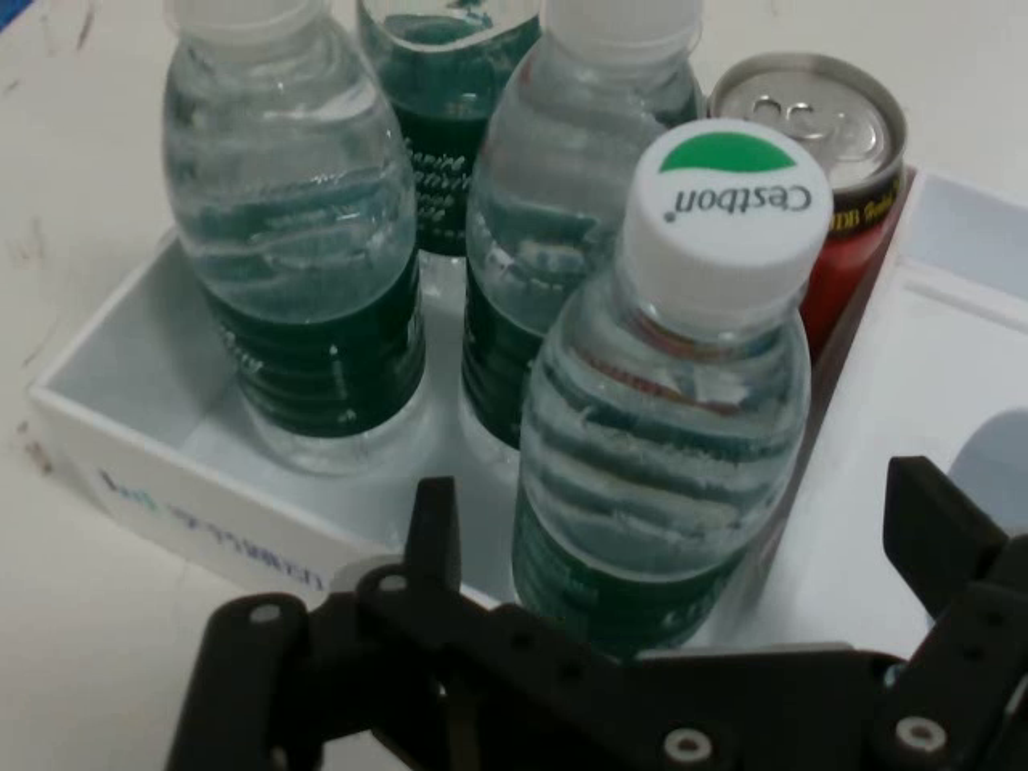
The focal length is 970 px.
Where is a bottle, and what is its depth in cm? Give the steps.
Position in the image: (669, 394)
Edges: (556, 325), (798, 446)
Size in pixels = sqrt((798 - 556)**2 + (446 - 325)**2) = 271 px
True size ~ 5.6 cm
Distance = focal length * true size / size in pixels = 970 * 5.6 / 271 = 20.0 cm
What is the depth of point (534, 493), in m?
0.225
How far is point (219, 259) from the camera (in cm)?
24.3
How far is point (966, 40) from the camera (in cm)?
46.0
